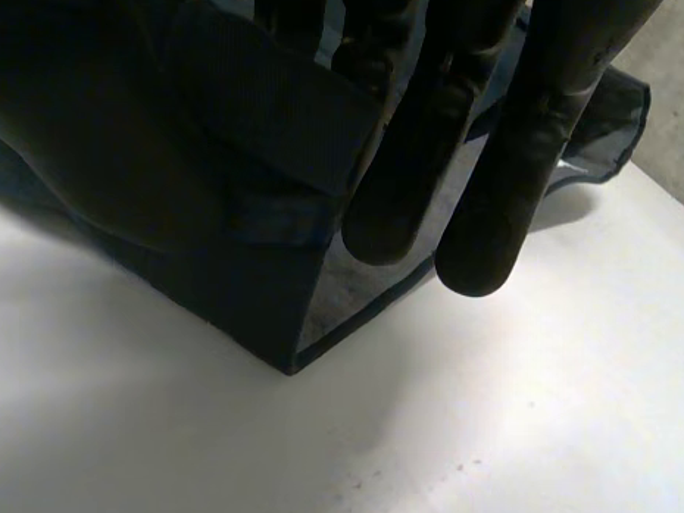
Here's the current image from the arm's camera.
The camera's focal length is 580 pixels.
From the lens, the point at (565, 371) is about 349 millimeters away.
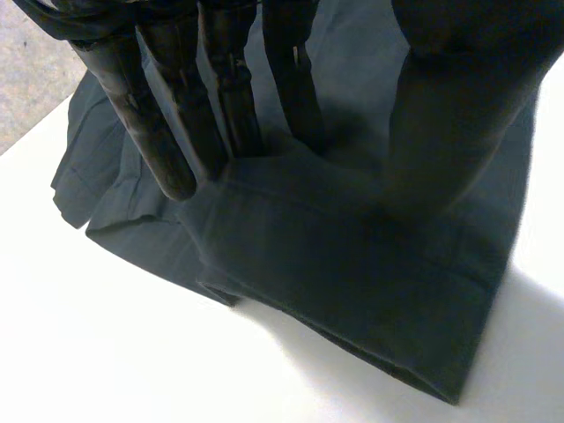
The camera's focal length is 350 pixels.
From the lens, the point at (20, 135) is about 649 millimeters away.
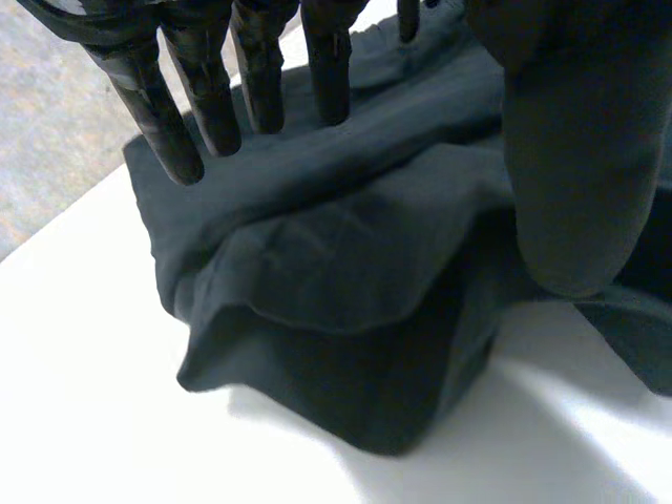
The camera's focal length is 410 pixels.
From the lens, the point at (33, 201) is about 667 millimeters away.
